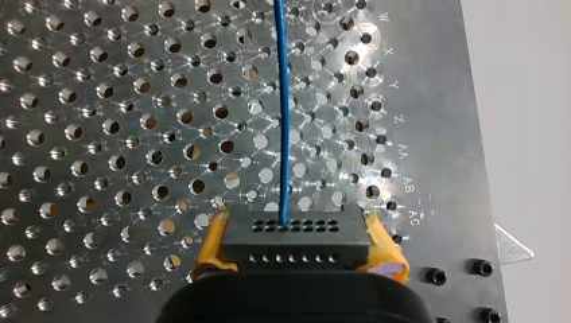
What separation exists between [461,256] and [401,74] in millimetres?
115

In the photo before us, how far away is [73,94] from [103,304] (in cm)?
11.7

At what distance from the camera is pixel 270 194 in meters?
0.23

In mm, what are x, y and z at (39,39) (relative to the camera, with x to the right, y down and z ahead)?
(-134, -72, 220)

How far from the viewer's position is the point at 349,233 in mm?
110

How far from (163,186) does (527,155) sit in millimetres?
232

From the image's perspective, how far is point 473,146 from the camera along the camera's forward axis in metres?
0.25

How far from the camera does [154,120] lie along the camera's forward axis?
0.23m

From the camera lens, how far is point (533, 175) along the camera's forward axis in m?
0.27

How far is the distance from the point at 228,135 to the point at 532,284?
22.1 cm

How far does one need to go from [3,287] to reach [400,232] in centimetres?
22.3

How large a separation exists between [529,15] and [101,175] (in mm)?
284

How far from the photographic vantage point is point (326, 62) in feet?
0.78

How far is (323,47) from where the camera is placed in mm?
236

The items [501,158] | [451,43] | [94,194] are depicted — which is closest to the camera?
[94,194]

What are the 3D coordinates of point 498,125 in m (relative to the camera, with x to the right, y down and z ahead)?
(0.138, -0.031, 0.266)

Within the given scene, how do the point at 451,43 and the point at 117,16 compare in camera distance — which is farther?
the point at 451,43

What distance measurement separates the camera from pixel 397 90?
24.1cm

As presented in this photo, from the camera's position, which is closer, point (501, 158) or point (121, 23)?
point (121, 23)

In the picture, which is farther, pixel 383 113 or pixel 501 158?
pixel 501 158

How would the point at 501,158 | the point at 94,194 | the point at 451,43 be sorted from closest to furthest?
the point at 94,194, the point at 451,43, the point at 501,158

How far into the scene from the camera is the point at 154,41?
0.742ft

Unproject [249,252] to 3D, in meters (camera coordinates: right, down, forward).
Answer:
(-0.010, 0.021, 0.108)
